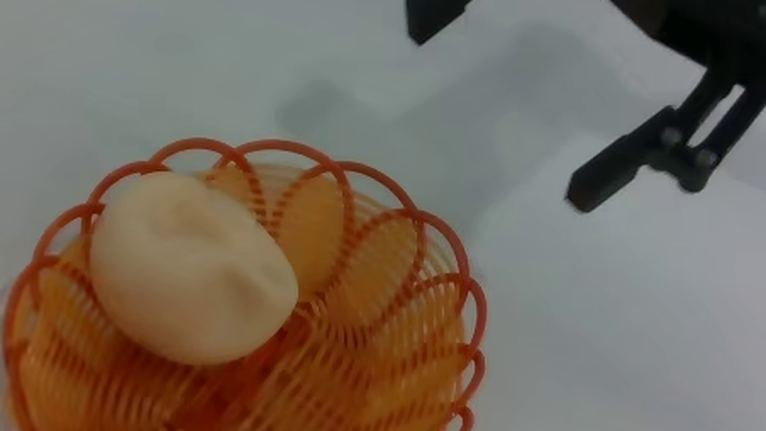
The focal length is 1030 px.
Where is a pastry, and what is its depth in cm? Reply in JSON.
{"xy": [194, 272], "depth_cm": 30.9}
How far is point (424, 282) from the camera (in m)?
0.372
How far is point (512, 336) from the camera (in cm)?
41.3
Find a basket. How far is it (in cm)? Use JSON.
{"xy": [436, 363], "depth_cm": 34.2}
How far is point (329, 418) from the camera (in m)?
0.337
